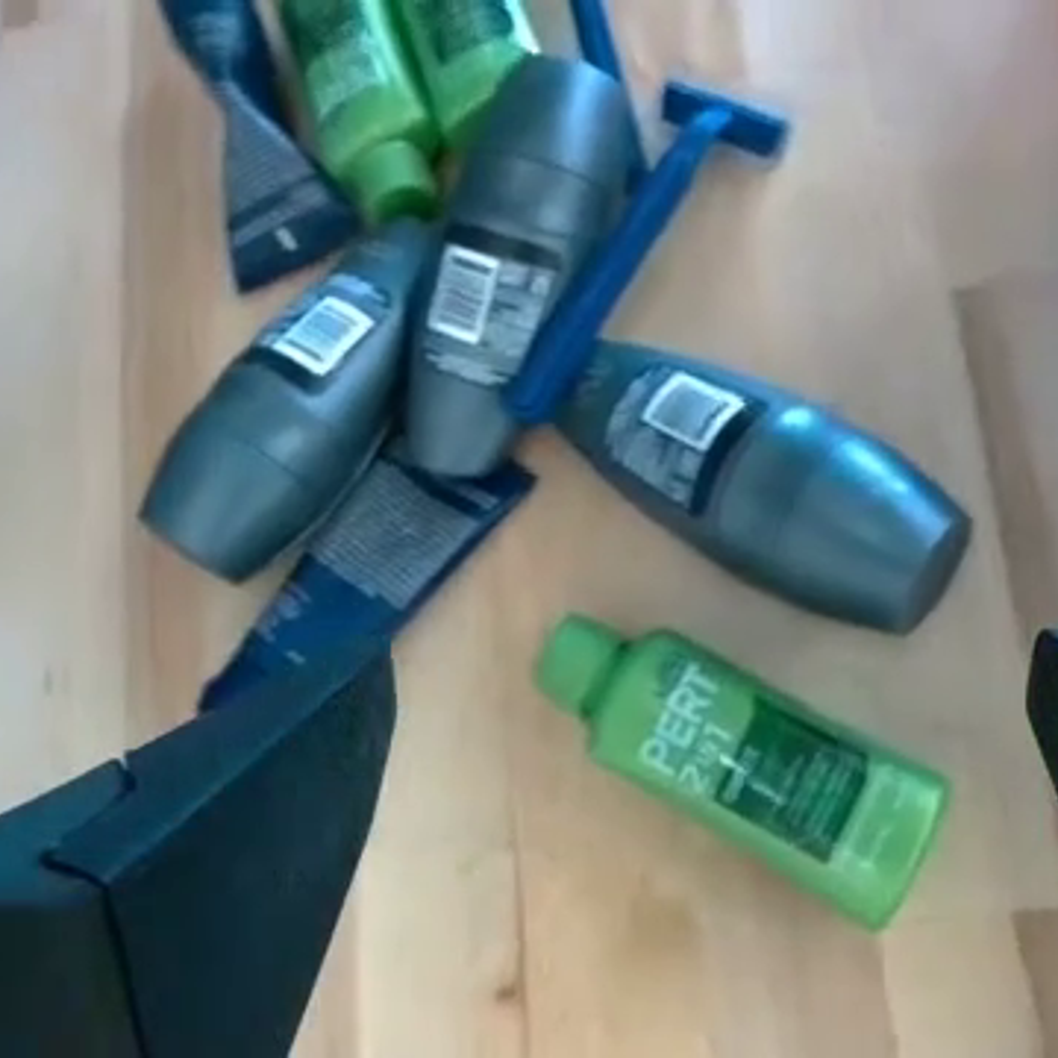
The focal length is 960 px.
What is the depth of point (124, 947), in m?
0.060
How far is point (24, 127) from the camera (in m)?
0.339
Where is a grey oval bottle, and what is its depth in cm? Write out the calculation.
Pixel: (536, 201)
Opposite edges: (417, 463), (591, 68)
Span in pixels = sqrt((591 - 417)^2 + (463 - 68)^2) = 432 px
Real span: about 11.3 cm
Distance = focal length * real span / span in pixels = 960 * 11.3 / 432 = 25.1 cm
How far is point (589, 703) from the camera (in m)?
0.229
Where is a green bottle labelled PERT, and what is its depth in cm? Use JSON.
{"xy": [462, 72], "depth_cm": 27.3}
